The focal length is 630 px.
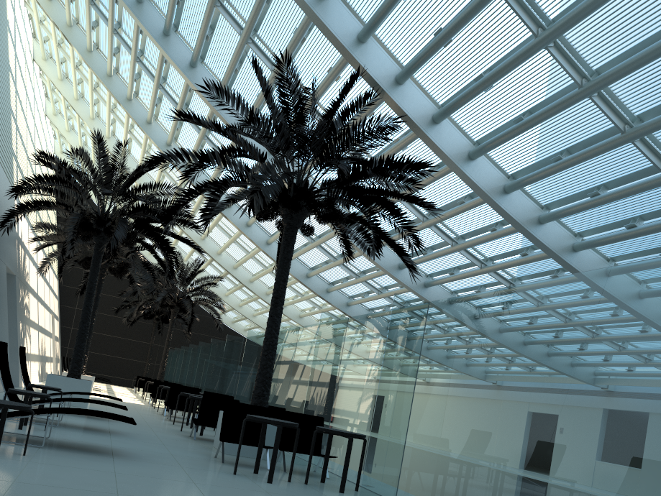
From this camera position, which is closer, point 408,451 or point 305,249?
point 408,451

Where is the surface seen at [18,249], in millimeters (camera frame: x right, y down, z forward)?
(-9510, 63, 19264)

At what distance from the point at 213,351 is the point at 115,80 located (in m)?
9.77

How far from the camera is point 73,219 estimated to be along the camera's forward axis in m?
14.4

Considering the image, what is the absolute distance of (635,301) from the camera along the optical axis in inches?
198

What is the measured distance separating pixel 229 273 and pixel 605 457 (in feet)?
82.8

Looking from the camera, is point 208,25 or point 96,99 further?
point 96,99

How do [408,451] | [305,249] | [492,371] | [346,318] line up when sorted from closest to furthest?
1. [492,371]
2. [408,451]
3. [346,318]
4. [305,249]

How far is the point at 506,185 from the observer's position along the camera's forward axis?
486 inches

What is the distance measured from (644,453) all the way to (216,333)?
37.7m

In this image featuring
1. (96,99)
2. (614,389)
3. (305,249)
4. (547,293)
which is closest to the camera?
(614,389)

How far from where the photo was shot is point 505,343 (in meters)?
6.45

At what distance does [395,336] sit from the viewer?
26.3 ft

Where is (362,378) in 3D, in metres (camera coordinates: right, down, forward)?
(0.51, 2.02, 9.61)

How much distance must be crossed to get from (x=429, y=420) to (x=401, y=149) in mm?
7282

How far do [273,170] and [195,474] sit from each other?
4859mm

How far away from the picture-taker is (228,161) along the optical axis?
1118 centimetres

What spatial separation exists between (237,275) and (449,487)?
23.1 meters

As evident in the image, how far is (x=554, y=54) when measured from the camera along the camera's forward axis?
9.49 m

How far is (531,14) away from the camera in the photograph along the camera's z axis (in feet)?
30.8

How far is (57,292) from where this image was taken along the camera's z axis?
36703mm

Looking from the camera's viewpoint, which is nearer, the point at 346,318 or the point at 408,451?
the point at 408,451

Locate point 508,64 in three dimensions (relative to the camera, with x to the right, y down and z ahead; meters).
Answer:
(2.65, -2.67, 10.03)
